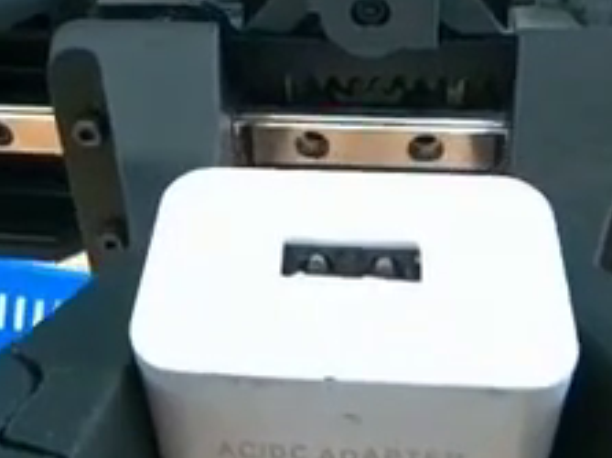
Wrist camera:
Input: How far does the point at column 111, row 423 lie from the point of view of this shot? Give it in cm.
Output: 7.1 centimeters
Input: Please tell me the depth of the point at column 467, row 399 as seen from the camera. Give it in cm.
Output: 7.3 centimeters
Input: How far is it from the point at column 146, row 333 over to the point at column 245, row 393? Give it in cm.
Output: 0.9 centimeters
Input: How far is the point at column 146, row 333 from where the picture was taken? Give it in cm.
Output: 7.5 centimeters
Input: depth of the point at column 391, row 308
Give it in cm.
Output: 7.6 centimeters
